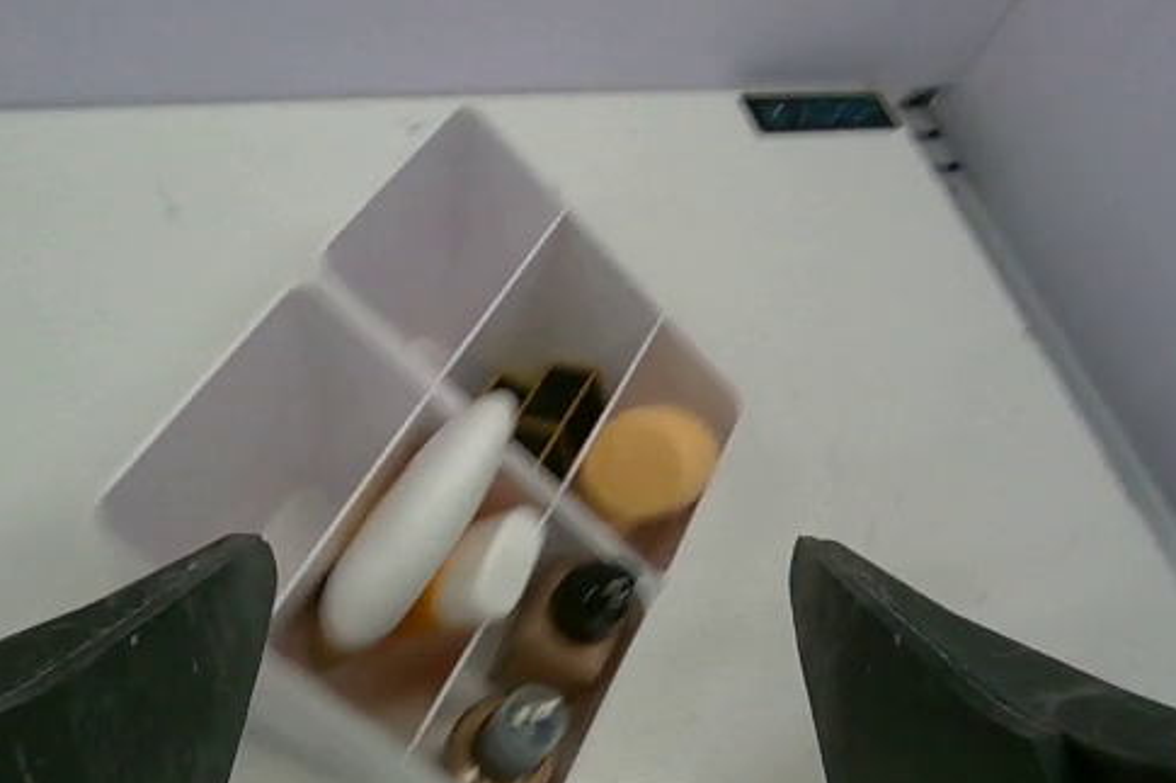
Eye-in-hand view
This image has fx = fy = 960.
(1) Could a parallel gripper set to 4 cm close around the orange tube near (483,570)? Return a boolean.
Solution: true
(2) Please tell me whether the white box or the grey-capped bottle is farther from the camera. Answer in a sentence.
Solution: Of the white box and the grey-capped bottle, the camera is farther from the white box.
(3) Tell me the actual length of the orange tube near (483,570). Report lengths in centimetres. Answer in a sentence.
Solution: The real-world length of the orange tube near (483,570) comes to approximately 4.3 cm.
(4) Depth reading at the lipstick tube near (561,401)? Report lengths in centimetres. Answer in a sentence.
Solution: In this image, the depth of the lipstick tube near (561,401) is roughly 39.1 cm.
